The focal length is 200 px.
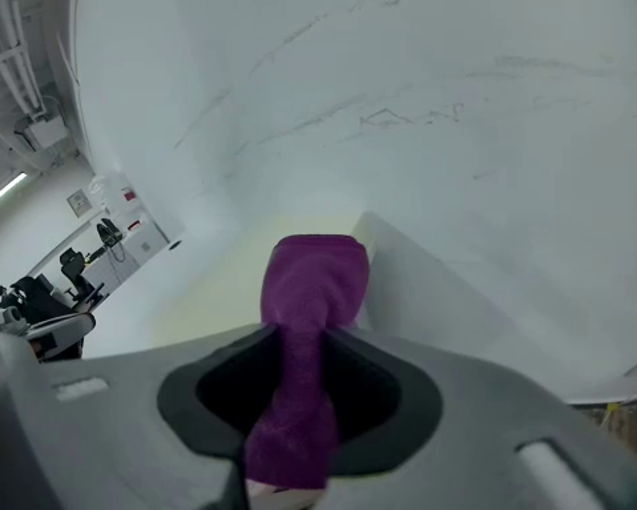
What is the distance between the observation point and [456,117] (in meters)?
0.162

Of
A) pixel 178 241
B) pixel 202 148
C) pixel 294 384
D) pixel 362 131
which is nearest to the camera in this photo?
pixel 294 384

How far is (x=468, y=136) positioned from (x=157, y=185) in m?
1.086

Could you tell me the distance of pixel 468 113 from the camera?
15.3cm

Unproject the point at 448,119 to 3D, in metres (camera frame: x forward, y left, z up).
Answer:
(0.167, -0.143, 0.138)

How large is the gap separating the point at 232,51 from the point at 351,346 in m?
0.393

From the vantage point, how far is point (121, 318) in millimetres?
435

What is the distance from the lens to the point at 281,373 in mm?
105

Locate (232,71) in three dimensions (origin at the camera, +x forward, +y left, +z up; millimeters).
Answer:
(223, 133, 291)

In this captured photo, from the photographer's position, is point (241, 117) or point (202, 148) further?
point (202, 148)

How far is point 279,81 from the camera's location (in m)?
0.214

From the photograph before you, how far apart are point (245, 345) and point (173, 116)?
1.904 ft

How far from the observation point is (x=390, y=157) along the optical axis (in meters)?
0.230

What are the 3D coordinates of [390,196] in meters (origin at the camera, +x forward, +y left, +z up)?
(0.268, -0.102, 0.080)

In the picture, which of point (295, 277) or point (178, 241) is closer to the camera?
point (295, 277)

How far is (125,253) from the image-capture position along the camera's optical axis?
204.3cm

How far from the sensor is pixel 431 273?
1.056 feet

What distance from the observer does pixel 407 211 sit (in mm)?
270

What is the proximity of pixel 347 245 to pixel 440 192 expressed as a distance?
177mm

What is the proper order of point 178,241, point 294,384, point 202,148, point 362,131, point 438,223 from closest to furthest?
1. point 294,384
2. point 362,131
3. point 438,223
4. point 202,148
5. point 178,241

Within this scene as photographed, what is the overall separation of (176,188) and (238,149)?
1.564 feet

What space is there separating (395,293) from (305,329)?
13.21 inches

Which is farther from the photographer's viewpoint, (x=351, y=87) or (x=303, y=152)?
(x=303, y=152)
